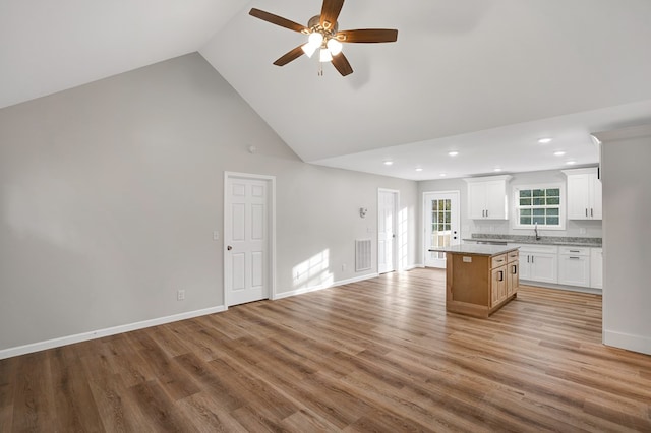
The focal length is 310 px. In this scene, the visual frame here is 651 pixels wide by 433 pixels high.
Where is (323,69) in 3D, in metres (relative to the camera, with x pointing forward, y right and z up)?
(3.74, -0.02, 1.76)

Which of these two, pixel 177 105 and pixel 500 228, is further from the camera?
pixel 500 228

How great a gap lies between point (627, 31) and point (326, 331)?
3901 millimetres

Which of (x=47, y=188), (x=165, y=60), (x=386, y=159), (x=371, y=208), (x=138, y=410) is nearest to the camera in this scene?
(x=138, y=410)

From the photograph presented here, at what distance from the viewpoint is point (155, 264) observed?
13.5 ft

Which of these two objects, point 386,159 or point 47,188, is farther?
point 386,159

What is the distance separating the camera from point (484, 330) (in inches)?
152

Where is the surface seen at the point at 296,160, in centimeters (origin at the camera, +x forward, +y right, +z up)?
(574, -53, 104)

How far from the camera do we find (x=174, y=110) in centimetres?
429

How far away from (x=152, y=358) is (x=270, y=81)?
3.65 m

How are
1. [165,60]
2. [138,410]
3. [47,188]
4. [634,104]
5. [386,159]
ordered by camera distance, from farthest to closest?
[386,159] > [165,60] > [47,188] > [634,104] > [138,410]

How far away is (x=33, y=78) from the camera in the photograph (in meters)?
2.80

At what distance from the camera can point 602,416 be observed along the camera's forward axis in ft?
7.21

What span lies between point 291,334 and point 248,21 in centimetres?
367

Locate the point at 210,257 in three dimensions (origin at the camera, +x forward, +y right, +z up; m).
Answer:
(4.62, -1.71, -0.61)

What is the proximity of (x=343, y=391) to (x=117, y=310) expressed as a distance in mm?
2991

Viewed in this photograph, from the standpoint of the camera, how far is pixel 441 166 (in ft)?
20.5

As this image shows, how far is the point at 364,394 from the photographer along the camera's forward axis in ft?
8.12

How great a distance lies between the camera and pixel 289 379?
107 inches

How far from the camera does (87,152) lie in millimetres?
3629

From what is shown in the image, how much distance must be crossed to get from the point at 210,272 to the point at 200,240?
20.0 inches

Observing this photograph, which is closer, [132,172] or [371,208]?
[132,172]

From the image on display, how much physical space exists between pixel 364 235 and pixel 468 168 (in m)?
2.58
